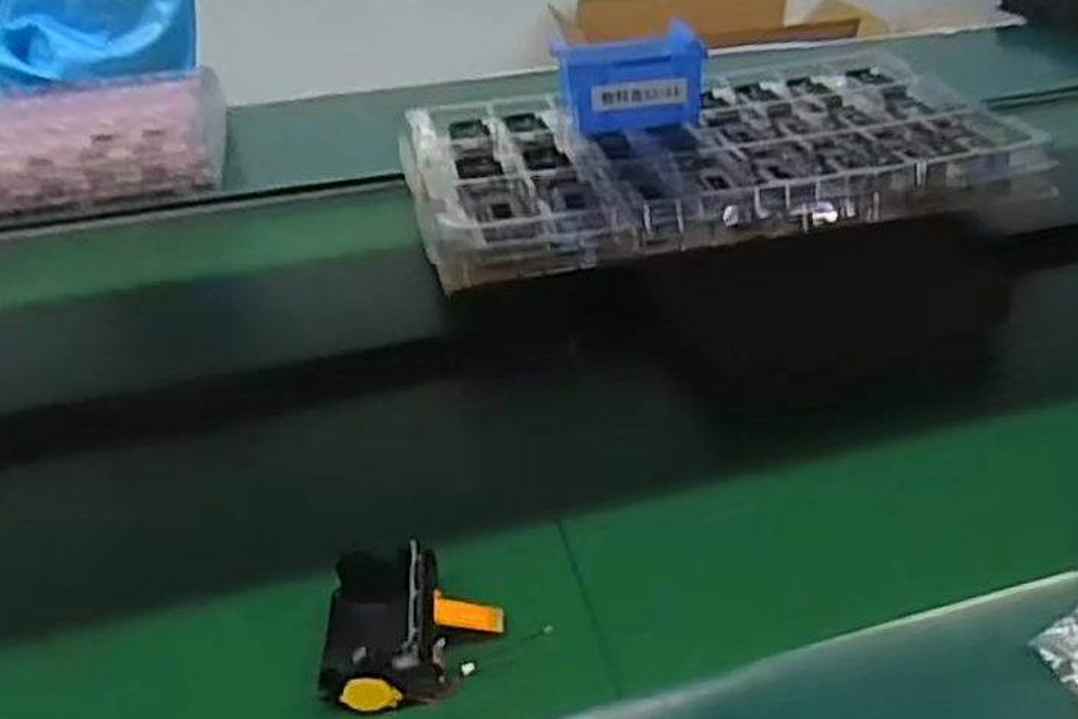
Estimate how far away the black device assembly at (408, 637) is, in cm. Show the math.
Edges: (326, 626), (504, 626)
Physical span ≈ 8.3 cm
Span in pixels = 504 - 326 = 178 px
Focal length ≈ 920 px
Depth = focal length · physical span / span in pixels = 920 · 8.3 / 178 = 42.9 cm
